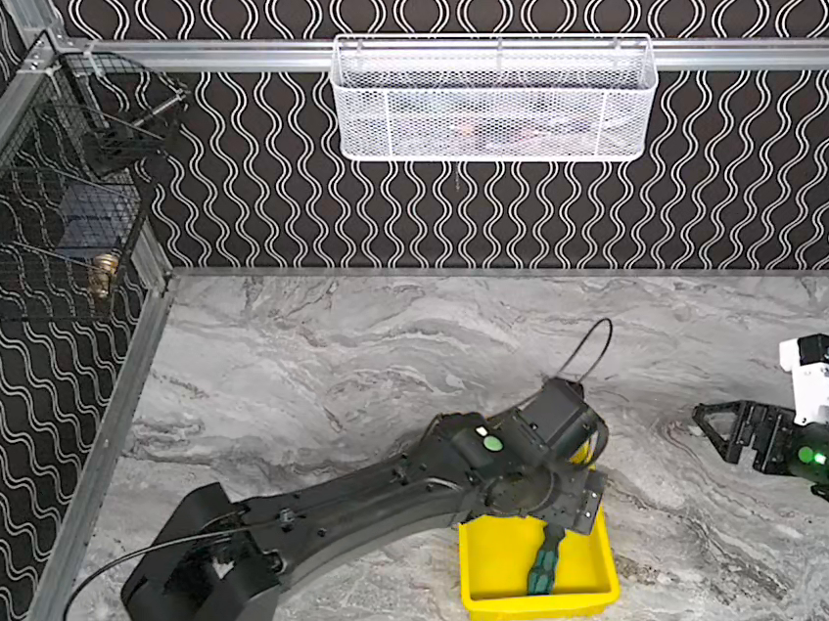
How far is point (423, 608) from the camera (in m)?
0.883
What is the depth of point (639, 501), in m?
0.968
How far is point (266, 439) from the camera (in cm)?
103.1
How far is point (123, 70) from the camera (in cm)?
94.5
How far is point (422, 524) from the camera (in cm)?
56.2
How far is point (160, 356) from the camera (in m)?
1.117
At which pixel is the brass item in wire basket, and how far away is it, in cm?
(103, 264), 82.9 cm
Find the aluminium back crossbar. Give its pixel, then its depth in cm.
(70, 52), 92.8 cm
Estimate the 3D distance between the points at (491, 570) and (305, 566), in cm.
47.2
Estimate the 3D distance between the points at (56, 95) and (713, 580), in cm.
101.6
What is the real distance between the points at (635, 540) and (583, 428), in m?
0.347
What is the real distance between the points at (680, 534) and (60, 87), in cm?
97.2
